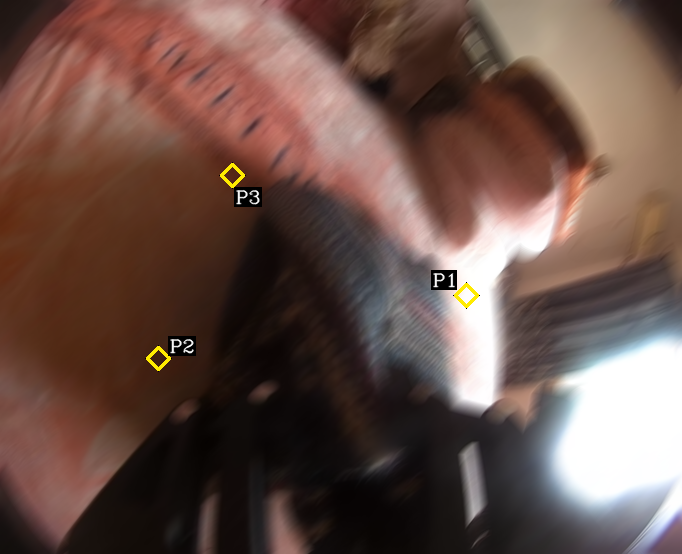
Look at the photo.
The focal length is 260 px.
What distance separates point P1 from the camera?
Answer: 25.9 in
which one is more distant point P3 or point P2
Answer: point P3
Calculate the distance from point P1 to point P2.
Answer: 27.5 in
